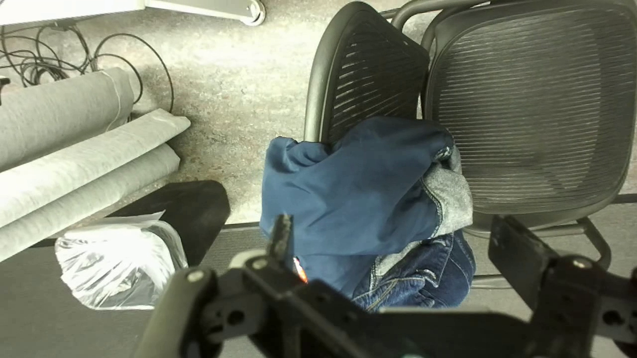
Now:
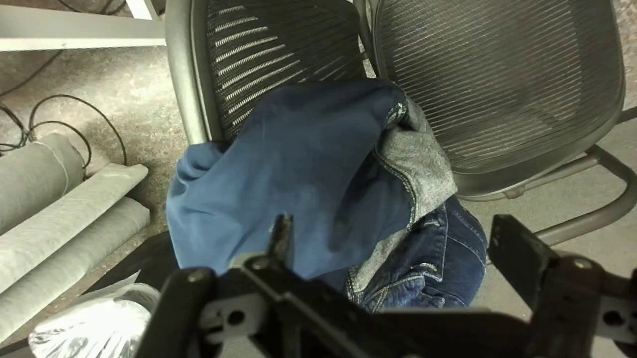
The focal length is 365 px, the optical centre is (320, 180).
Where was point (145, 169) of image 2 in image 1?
[188, 122]
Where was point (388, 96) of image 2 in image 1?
[442, 140]
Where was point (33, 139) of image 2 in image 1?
[94, 66]
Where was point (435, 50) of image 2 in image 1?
[477, 101]
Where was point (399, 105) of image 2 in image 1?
[447, 148]
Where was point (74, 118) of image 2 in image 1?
[137, 58]
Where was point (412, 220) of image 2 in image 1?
[433, 235]
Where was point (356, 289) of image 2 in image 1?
[377, 273]
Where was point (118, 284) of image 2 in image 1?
[143, 217]
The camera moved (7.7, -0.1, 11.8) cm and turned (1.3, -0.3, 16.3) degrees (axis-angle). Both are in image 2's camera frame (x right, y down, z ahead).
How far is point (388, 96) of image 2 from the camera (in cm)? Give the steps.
Match in image 1: (442, 140)
Lens distortion: small
With the camera's turn undone = (442, 140) rotated by (-1.3, 0.3, -16.3) degrees = (429, 115)
Parallax in x = 429 - 388 = 41 px
Pixels from centre = 429 - 320 = 109 px
Depth = (focal length · move right - pixels from centre · move ahead) / parallax = (365 · 7.7 - 109 · 11.8) / 41 = (2810.5 - 1286.2) / 41 = 1524.3 / 41 = 37.2 cm
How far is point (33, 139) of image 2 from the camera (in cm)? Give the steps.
Match in image 1: (94, 66)
Lens distortion: small
With the camera's turn undone = (94, 66) rotated by (-1.3, 0.3, -16.3) degrees = (76, 142)
Parallax in x = 76 - 33 = 43 px
Pixels from centre = 76 - 320 = -244 px
Depth = (focal length · move right - pixels from centre · move ahead) / parallax = (365 · 7.7 - (-244) · 11.8) / 43 = (2810.5 - (-2879.2)) / 43 = 5689.7 / 43 = 132.3 cm
